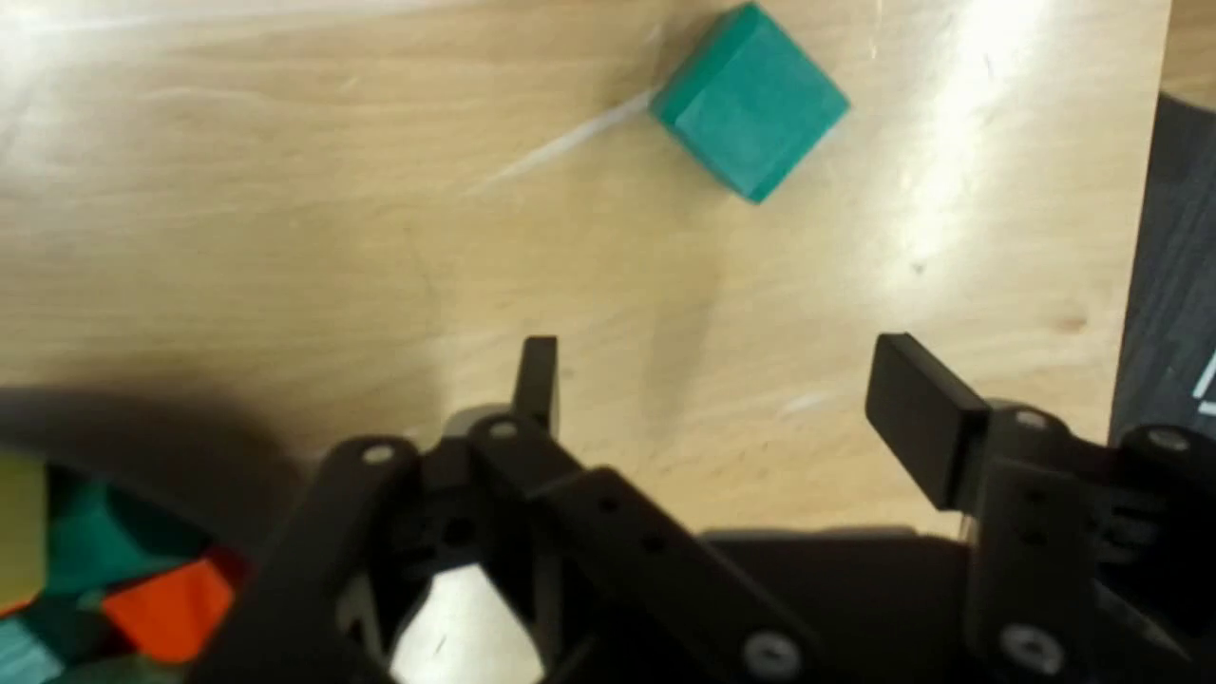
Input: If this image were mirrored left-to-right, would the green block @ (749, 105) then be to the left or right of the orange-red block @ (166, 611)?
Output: left
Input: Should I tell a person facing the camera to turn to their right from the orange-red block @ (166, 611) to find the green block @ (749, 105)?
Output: no
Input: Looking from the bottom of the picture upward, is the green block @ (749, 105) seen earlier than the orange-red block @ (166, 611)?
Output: no
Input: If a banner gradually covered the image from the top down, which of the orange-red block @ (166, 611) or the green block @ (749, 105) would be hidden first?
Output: the green block
